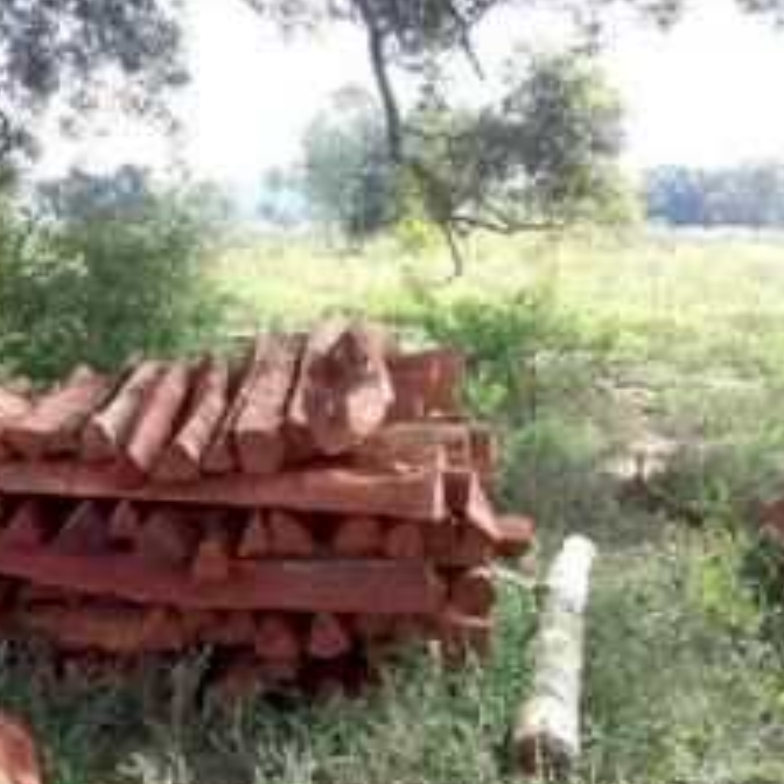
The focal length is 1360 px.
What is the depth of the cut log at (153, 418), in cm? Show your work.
Edges: (188, 364), (129, 471)
Actual size ~ 42.0 cm
Size in the image = sqrt((188 - 129)**2 + (471 - 364)**2) = 122 px
Depth = focal length * actual size / size in the image = 1360 * 42.0 / 122 = 468.2 cm
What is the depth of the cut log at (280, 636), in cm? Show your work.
Edges: (253, 639), (302, 639)
Actual size ~ 16.3 cm
Size in the image = 302 - 253 = 49 px
Depth = focal length * actual size / size in the image = 1360 * 16.3 / 49 = 452.4 cm
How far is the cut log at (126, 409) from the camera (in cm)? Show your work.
Edges: (149, 359), (89, 458)
Actual size ~ 39.0 cm
Size in the image = sqrt((149 - 89)**2 + (458 - 359)**2) = 116 px
Depth = focal length * actual size / size in the image = 1360 * 39.0 / 116 = 457.2 cm
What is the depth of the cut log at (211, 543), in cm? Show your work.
Edges: (220, 514), (199, 582)
Actual size ~ 23.4 cm
Size in the image = sqrt((220 - 199)**2 + (582 - 514)**2) = 71 px
Depth = focal length * actual size / size in the image = 1360 * 23.4 / 71 = 448.2 cm
